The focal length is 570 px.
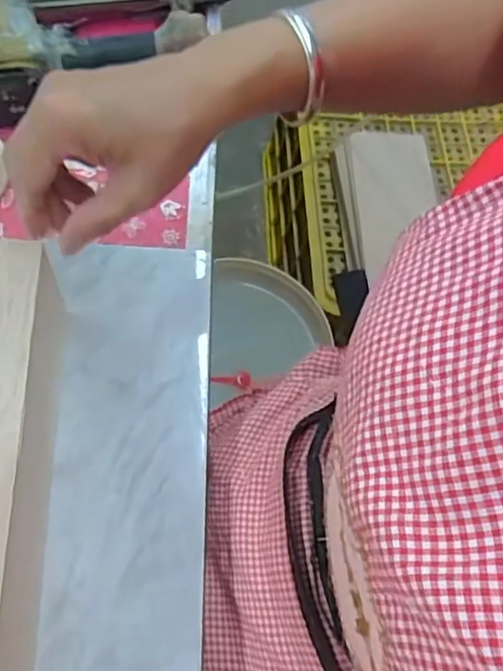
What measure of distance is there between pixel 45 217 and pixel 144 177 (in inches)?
2.71

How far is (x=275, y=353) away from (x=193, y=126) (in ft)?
3.155

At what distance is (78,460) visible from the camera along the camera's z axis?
0.355 meters

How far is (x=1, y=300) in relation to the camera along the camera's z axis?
292mm

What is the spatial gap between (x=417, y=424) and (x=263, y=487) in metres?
0.204

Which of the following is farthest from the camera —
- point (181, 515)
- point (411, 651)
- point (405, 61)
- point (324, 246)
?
point (324, 246)

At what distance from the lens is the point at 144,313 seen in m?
0.408

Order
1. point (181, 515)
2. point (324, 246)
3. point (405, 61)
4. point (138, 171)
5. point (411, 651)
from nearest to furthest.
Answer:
point (411, 651) → point (138, 171) → point (405, 61) → point (181, 515) → point (324, 246)

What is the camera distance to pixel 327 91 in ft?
1.077

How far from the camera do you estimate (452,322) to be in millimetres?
197

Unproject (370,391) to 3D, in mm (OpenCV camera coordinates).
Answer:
(43, 20, 215)

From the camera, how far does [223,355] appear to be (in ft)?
3.942

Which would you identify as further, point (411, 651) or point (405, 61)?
point (405, 61)

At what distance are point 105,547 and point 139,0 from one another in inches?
18.44

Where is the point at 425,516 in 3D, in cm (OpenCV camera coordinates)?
(5.4, 5.7, 18.7)

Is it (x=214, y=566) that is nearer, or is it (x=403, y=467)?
(x=403, y=467)

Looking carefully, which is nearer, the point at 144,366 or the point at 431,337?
the point at 431,337

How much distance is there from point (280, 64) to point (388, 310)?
152mm

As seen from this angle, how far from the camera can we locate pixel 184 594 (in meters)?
0.342

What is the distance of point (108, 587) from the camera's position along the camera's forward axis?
1.095ft

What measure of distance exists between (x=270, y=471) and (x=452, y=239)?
0.713 feet

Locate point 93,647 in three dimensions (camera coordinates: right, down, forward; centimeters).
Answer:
(-9.0, 17.6, 32.1)

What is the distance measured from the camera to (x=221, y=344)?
1.198 meters
